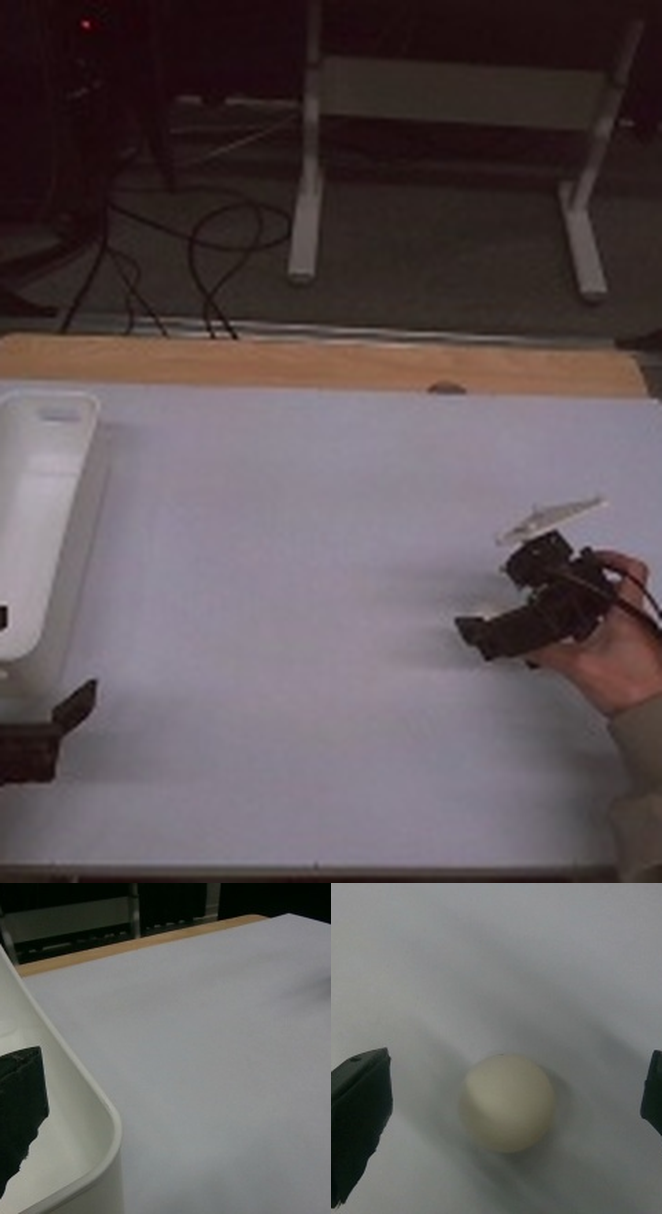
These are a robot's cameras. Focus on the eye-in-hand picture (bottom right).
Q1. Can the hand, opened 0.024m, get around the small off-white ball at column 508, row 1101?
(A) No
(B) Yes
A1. A

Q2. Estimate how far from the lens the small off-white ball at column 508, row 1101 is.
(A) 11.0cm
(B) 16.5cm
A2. A

